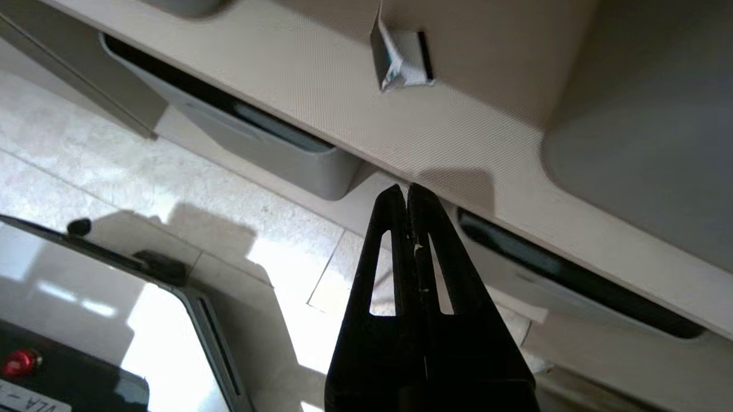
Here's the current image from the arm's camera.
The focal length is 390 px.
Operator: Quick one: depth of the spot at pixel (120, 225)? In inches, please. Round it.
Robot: 27 in
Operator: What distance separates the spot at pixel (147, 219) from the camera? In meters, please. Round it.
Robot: 0.68 m
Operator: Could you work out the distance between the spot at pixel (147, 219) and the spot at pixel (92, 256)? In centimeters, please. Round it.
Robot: 28 cm
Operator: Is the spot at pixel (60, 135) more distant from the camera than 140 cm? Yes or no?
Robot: no
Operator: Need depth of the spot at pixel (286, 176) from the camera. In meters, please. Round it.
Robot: 0.60 m
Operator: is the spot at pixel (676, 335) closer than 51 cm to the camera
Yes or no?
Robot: yes
